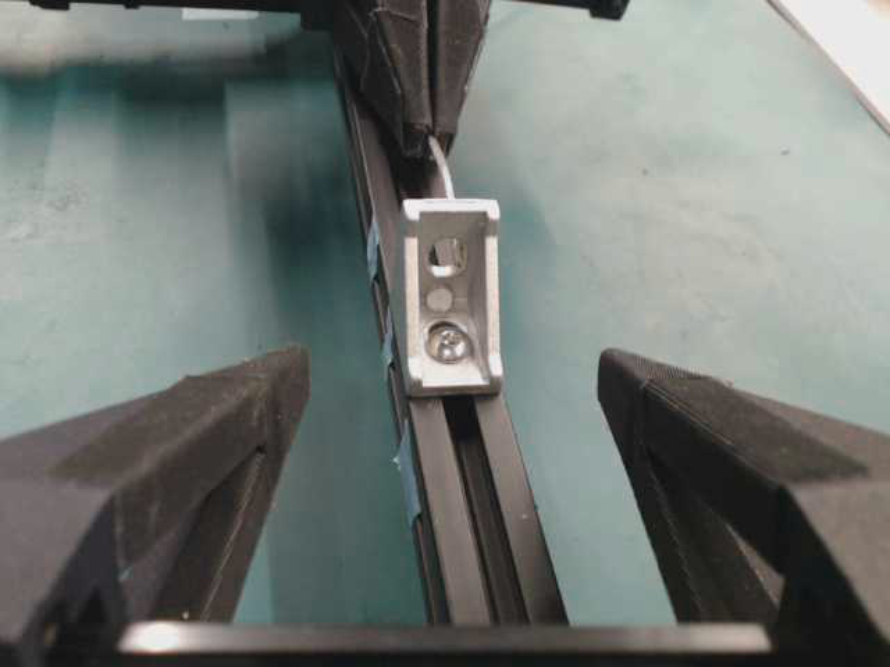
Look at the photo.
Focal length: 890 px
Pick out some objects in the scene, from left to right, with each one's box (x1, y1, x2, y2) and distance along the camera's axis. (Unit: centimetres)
- black aluminum extrusion rail: [338, 58, 567, 625]; 15.5 cm
- silver metal corner bracket: [394, 199, 503, 396]; 18.4 cm
- silver screw: [427, 322, 471, 364]; 17.9 cm

